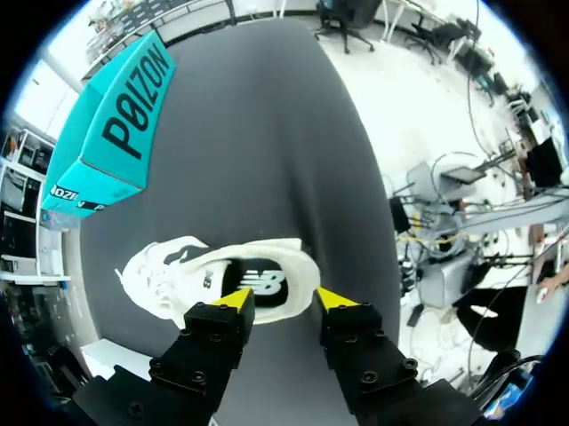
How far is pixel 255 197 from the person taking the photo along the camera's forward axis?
0.850 ft

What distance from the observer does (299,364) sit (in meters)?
0.219

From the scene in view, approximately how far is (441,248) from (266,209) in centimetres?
101.8

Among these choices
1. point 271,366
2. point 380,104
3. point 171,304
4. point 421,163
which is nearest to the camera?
point 171,304

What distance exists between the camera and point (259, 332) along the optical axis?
0.751ft

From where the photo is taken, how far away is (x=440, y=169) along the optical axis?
684mm

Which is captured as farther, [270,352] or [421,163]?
[421,163]

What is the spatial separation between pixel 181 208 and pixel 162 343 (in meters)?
0.252

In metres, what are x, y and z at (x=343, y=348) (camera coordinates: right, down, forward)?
(0.025, 0.057, 0.065)

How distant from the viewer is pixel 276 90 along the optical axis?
29.2cm

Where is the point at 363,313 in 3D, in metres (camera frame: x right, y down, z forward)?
(0.039, 0.048, 0.080)

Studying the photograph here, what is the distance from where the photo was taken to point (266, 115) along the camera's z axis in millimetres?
282

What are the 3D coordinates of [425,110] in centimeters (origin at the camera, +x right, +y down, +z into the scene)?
(125.6, -97.6, 112.8)

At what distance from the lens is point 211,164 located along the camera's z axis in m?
0.270

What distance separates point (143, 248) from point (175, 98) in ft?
1.067

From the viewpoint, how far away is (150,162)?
10.97 inches

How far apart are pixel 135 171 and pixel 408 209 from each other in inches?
44.98

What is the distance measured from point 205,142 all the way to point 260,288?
246mm

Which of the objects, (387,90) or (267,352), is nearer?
(267,352)

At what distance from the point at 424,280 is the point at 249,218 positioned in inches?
39.94

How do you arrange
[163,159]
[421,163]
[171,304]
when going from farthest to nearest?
[421,163]
[163,159]
[171,304]

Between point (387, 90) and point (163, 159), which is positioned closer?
point (163, 159)

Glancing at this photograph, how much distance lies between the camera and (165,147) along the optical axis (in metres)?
0.282
